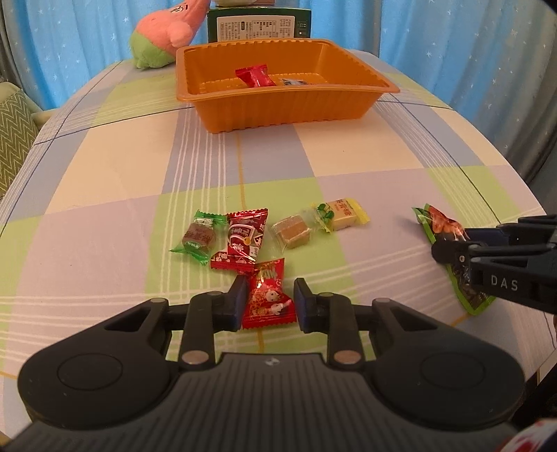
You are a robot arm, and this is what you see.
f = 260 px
- need distance the orange tray at (289,107) to the checked tabletop at (348,153)
Tell me briefly.
- Roughly 8.6 cm.
- What's the depth of the red sweet at (254,74) in this frame? Tell me briefly.
- Looks like 32.8 cm.
- Please report the distance between the lens and the orange tray at (289,107). Tell me briefly.
- 28.1 cm, roughly.
- Work out how far the red candy at (268,295) is from the red sweet at (254,74). Answer in a sentence.
- It's about 31.0 cm.
